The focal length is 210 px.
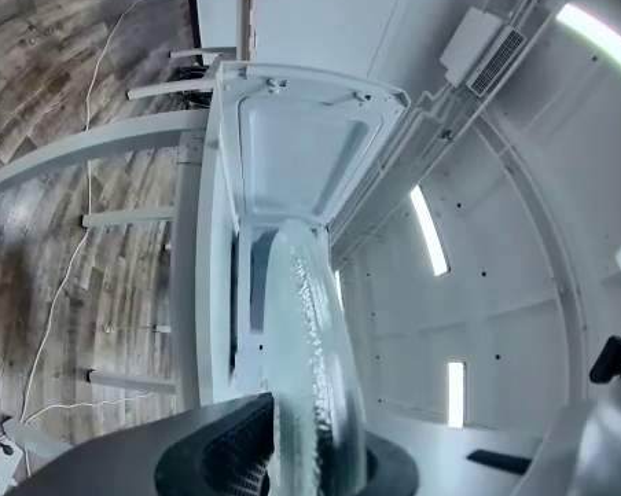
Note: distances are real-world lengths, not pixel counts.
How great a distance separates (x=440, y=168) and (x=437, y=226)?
1481 millimetres

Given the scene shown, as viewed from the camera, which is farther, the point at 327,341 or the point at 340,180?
the point at 340,180

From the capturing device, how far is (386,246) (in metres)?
4.709

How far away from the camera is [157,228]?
4.343 feet

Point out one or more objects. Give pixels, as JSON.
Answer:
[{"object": "turntable plate", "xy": [312, 389]}]

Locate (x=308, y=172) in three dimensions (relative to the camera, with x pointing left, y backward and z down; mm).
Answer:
(2, -381, -139)

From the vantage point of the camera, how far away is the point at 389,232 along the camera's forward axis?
15.250 feet

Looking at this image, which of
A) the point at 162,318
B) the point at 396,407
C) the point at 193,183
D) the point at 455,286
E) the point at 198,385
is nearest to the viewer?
the point at 198,385

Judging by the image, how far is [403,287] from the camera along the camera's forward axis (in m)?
4.021

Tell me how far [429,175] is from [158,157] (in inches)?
155.29

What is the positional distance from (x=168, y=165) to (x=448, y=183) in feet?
12.365

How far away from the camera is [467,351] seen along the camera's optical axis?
7.771 ft

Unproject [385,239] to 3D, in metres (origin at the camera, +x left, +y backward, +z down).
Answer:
(-1.723, -4.766, -0.217)

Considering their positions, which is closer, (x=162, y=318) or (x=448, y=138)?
(x=162, y=318)

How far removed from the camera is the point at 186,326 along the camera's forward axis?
249 mm

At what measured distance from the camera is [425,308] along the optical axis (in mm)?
3359

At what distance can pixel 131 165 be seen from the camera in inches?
38.40

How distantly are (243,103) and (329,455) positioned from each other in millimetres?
330
